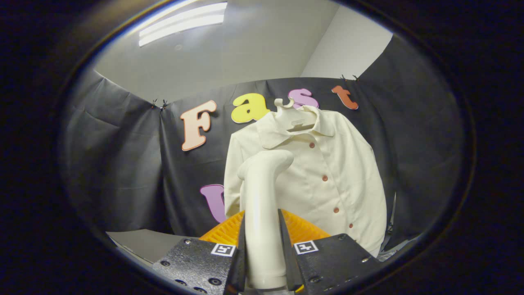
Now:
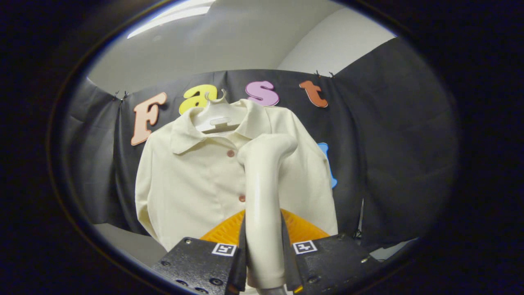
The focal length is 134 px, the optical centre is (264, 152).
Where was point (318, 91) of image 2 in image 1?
[348, 95]
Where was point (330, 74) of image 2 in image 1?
[354, 77]
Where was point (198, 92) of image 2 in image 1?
[247, 100]
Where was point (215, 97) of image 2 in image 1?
[264, 104]
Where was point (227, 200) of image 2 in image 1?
[317, 178]
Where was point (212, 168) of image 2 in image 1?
[304, 156]
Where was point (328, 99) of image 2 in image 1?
[357, 101]
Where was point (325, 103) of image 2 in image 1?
[355, 105]
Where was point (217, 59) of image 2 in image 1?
[244, 68]
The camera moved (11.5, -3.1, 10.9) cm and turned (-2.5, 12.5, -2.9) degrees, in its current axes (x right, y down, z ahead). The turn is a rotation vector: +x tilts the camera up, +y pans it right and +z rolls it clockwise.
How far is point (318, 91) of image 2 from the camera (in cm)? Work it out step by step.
In image 1: (348, 95)
Lens distortion: too large to triangulate
Depth by eye ≈ 81.8 cm
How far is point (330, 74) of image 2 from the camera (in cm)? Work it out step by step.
In image 1: (354, 77)
Lens distortion: too large to triangulate
Depth by eye ≈ 100.7 cm
